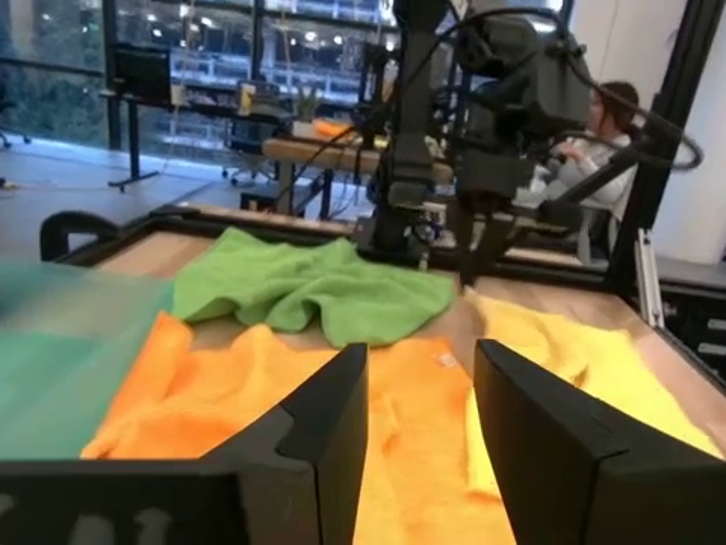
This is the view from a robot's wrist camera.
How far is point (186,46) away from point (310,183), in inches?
around 86.4 in
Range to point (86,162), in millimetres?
around 4365 mm
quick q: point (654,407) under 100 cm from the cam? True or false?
true
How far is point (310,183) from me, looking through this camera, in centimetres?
around 269.7 cm
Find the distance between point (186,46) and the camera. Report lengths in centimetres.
around 399.4 cm
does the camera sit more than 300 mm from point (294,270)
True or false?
true
